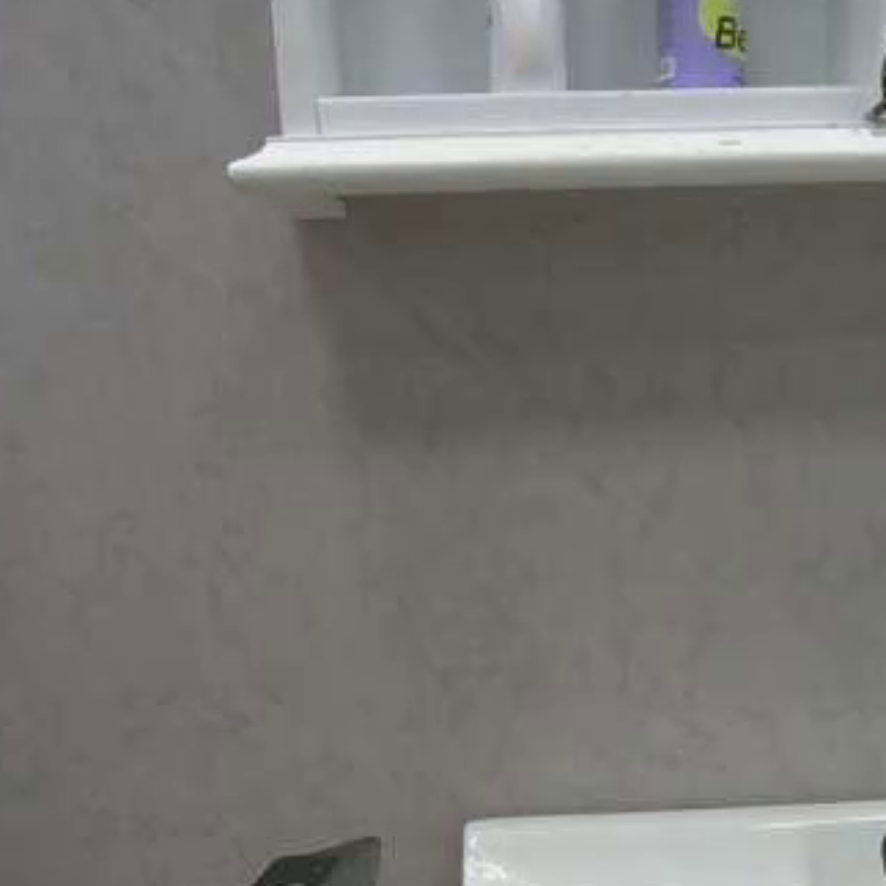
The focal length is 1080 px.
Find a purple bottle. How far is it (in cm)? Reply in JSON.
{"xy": [703, 39], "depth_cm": 51.9}
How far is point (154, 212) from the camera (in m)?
0.603
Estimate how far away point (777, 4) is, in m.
0.584
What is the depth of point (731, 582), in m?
0.663
